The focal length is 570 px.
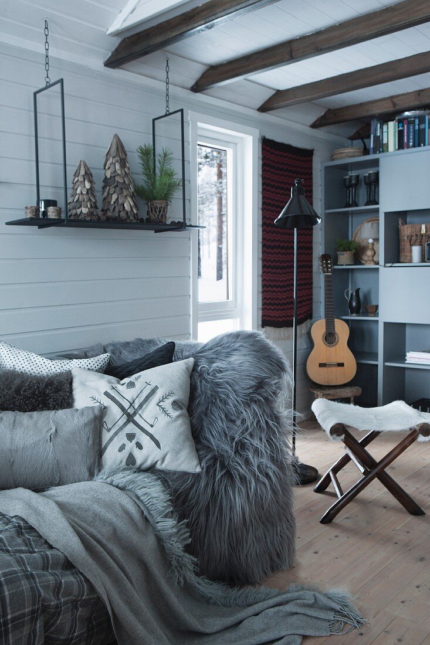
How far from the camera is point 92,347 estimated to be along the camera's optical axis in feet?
9.20

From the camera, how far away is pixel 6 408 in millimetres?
2107

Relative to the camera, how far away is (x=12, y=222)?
8.57 ft

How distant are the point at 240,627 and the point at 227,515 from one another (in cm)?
37

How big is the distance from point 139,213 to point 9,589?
223 centimetres

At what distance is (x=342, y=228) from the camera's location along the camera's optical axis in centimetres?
488

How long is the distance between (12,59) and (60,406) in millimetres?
1621

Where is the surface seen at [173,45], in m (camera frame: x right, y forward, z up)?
(-0.22, 3.09, 1.50)

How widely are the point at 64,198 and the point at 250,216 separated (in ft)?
5.30

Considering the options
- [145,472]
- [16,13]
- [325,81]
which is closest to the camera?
[145,472]

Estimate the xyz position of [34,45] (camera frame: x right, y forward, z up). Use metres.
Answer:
(-0.84, 2.68, 1.30)

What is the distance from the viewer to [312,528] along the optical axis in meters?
2.62

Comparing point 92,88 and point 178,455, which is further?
point 92,88

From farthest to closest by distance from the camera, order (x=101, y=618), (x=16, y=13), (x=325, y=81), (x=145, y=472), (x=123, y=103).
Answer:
(x=325, y=81), (x=123, y=103), (x=16, y=13), (x=145, y=472), (x=101, y=618)

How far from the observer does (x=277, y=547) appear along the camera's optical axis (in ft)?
7.21

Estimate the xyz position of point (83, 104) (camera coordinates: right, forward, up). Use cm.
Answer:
(-67, 292, 111)

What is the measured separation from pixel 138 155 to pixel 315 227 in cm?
189

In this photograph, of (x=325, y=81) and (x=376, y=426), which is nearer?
(x=376, y=426)

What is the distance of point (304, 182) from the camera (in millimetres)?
4441

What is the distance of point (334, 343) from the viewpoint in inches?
167

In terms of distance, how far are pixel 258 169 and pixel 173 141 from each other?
81 centimetres

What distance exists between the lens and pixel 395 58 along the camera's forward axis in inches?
134

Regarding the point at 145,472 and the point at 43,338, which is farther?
the point at 43,338
